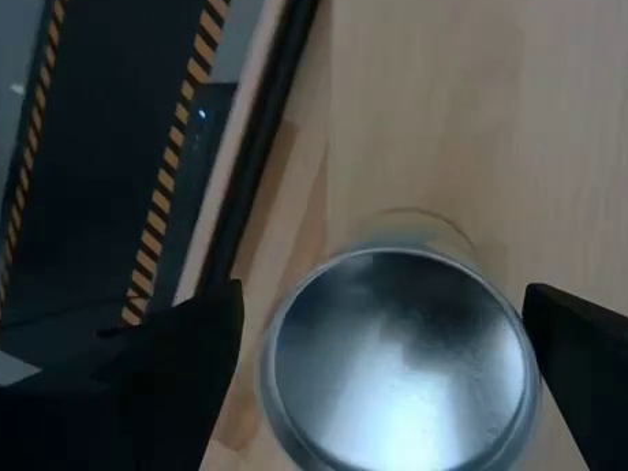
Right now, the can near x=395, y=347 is 1.0 cm from the gripper tips.
